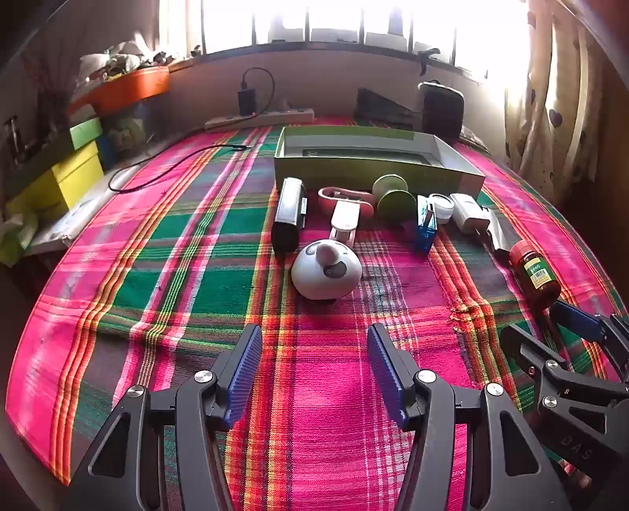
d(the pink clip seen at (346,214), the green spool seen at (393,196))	46mm
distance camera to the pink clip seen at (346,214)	168mm
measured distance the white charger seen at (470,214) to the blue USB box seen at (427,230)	66mm
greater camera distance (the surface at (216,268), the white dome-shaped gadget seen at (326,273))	the surface at (216,268)
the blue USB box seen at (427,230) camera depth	161mm
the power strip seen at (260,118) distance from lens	461mm
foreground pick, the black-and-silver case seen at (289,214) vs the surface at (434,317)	the surface at (434,317)
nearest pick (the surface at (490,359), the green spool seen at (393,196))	the surface at (490,359)
